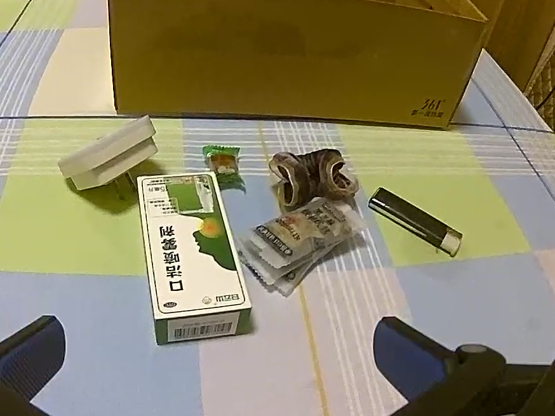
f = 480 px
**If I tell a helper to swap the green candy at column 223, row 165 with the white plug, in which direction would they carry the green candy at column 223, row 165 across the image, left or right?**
left

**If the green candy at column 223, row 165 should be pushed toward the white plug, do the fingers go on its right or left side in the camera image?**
right

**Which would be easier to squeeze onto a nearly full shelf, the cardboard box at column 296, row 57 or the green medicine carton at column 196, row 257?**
the green medicine carton

